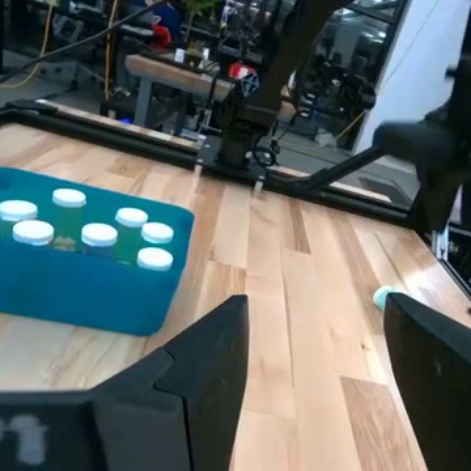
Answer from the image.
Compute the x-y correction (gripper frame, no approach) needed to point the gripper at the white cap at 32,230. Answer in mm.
Go 198 millimeters left and 46 millimeters down.

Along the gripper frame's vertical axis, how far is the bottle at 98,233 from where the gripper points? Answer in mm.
You'd move 55 millimeters down.

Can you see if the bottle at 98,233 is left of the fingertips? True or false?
True

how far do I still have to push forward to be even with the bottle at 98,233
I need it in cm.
Around 22.1 centimeters forward.

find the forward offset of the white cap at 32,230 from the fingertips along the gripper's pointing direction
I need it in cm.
Looks like 20.0 centimeters.

